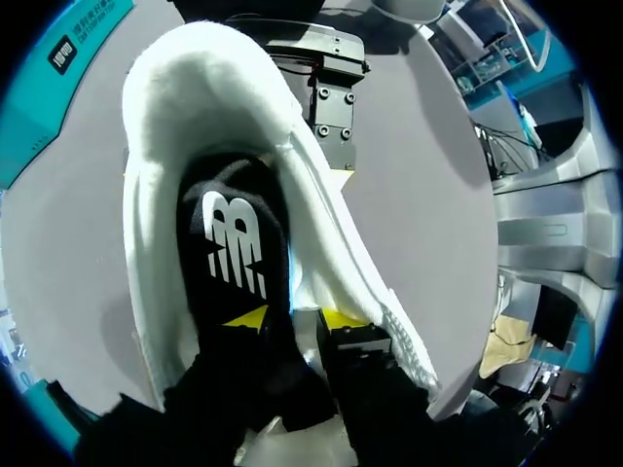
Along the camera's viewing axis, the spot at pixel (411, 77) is 0.185 m out.
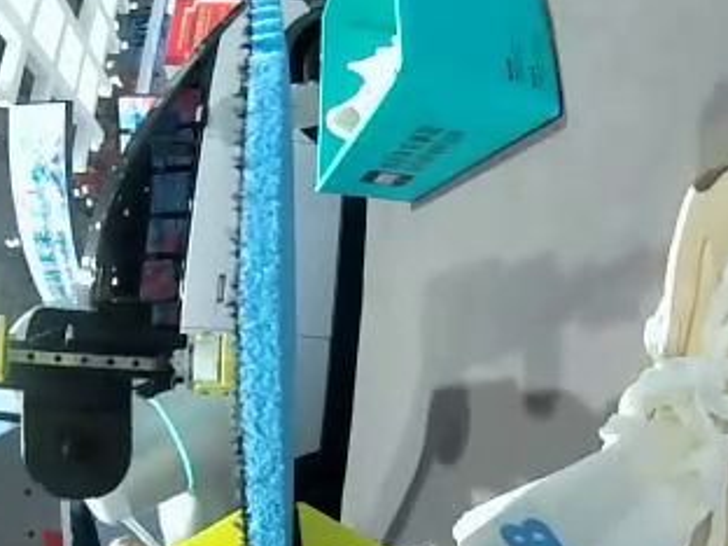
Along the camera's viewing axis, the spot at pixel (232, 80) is 2.584 m out.
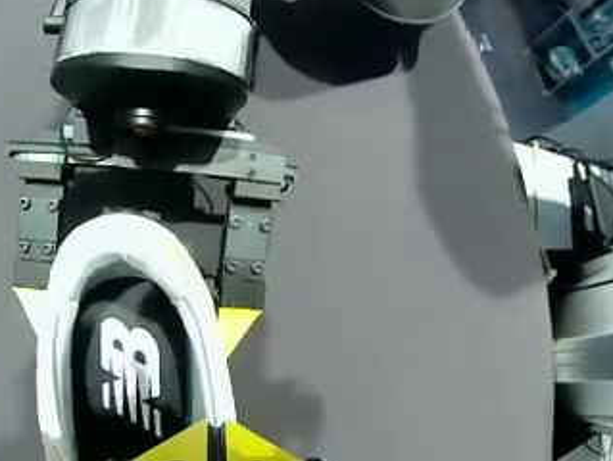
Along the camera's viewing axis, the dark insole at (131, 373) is 0.172 m out.
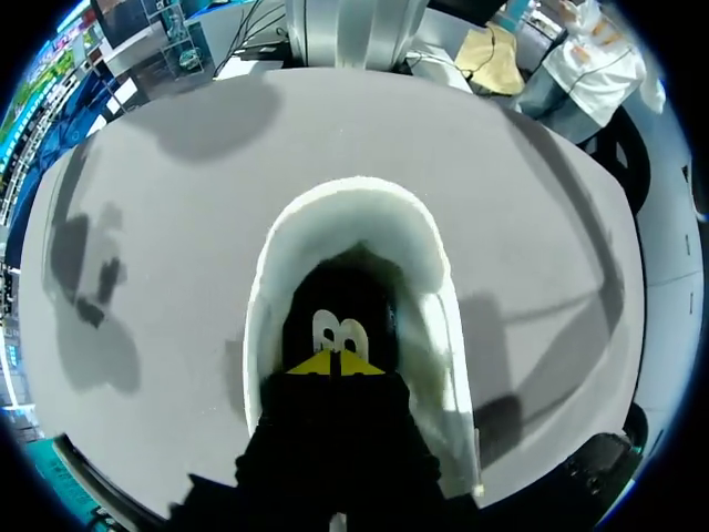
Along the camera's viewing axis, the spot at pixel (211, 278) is 0.154 m out.
